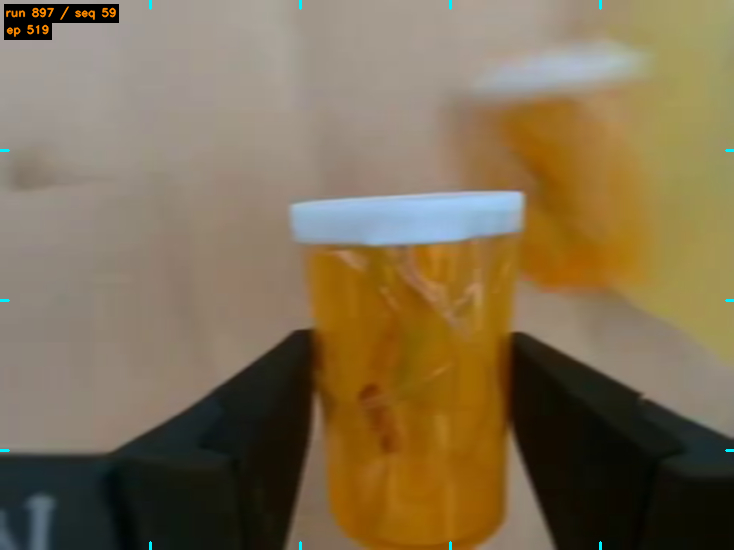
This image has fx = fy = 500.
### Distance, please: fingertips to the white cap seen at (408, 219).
1.5in in a straight line.

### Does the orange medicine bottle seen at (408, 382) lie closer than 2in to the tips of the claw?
Yes

